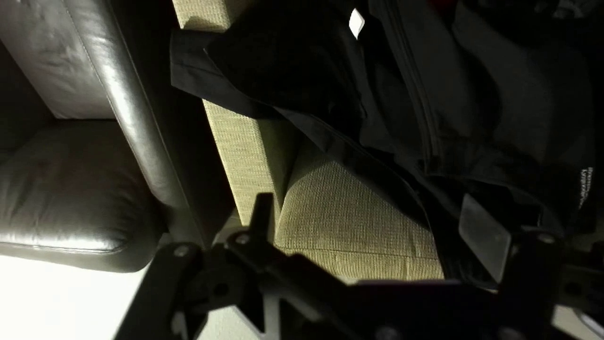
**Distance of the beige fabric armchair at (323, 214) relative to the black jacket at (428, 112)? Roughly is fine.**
The distance is about 0.29 m.

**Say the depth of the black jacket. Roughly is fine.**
0.55 m.

